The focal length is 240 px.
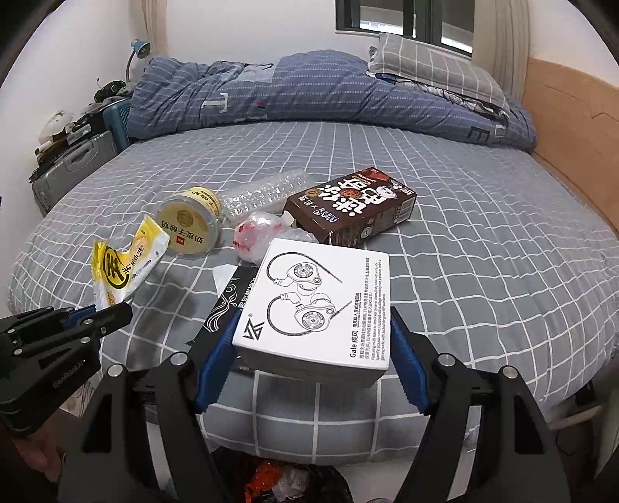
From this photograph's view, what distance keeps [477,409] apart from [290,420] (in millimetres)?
170

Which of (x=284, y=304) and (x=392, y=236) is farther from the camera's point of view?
(x=392, y=236)

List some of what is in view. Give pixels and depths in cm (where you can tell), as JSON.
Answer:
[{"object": "white earphone box", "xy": [321, 306], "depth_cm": 10.8}, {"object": "wrapper", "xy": [124, 267], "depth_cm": 16.8}, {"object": "wooden board", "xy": [573, 128]}, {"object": "folded blue quilt", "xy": [310, 93], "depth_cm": 73.4}]

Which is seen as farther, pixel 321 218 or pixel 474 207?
pixel 474 207

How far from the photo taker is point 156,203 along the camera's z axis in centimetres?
37.7

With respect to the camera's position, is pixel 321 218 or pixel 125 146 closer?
pixel 321 218

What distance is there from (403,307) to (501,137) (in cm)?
108.0

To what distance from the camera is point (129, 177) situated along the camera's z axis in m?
0.508

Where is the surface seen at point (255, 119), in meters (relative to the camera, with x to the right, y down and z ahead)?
(-0.244, -0.535, 0.836)

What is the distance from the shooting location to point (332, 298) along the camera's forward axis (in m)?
0.112

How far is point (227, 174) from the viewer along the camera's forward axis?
457mm

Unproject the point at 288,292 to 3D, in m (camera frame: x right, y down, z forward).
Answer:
(-0.013, 0.019, 0.114)

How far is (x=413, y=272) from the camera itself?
256 millimetres

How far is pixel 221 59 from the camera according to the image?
885 mm

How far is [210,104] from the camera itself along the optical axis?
0.771m

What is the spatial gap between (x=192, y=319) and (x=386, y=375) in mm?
185

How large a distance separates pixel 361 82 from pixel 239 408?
968 millimetres

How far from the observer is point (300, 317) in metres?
0.104
